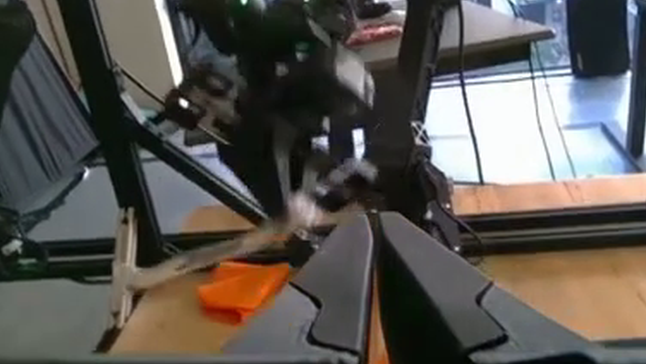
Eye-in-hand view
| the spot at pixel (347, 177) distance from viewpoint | 47.9 cm |
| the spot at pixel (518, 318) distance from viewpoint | 6.6 cm |
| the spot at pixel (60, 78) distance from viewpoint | 330.9 cm |
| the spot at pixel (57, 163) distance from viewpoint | 313.9 cm |
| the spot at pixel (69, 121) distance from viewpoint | 332.3 cm |
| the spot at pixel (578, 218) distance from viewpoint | 76.0 cm |
